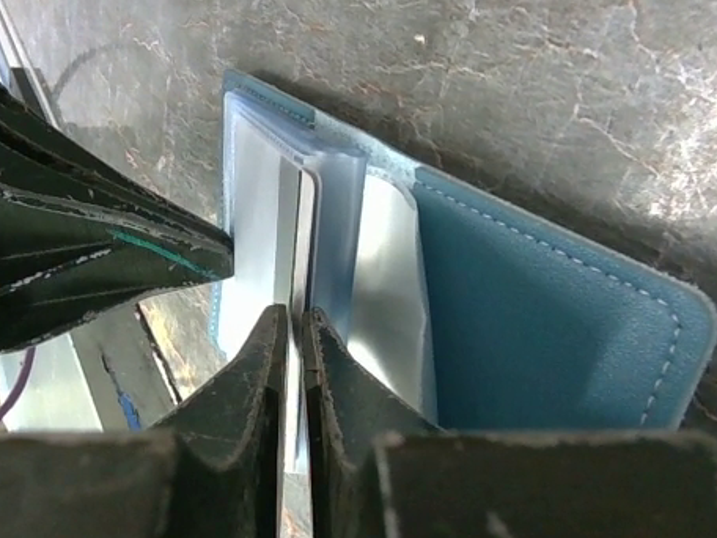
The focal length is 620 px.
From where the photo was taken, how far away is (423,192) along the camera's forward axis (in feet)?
0.44

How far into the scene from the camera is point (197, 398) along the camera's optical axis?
91mm

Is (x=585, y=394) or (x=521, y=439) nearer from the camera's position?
(x=521, y=439)

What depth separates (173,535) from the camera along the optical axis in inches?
1.22

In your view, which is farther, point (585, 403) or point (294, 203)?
point (294, 203)

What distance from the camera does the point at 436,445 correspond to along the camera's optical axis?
3.5 cm

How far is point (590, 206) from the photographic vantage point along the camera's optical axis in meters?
0.11

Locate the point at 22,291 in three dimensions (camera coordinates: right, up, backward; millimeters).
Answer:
(-101, -7, -177)

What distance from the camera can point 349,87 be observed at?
0.511 ft

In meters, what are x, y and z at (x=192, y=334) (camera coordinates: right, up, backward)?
(-0.071, -0.028, -0.257)

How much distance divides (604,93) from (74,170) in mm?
133

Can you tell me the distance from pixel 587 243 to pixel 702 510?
0.08 metres

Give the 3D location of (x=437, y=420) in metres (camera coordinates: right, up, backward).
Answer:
(0.017, -0.034, -0.141)

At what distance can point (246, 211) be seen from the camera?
0.18 meters

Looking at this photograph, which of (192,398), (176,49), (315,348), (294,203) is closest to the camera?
(192,398)

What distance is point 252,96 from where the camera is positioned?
0.612ft

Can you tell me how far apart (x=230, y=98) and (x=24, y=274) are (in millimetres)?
81

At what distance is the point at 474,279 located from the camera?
12.6cm

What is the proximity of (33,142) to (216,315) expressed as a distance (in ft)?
0.31

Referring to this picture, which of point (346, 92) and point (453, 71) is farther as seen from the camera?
point (346, 92)

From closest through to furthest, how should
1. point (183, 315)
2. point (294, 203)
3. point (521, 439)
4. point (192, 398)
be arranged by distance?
1. point (521, 439)
2. point (192, 398)
3. point (294, 203)
4. point (183, 315)

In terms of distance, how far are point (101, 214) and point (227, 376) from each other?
0.09 meters
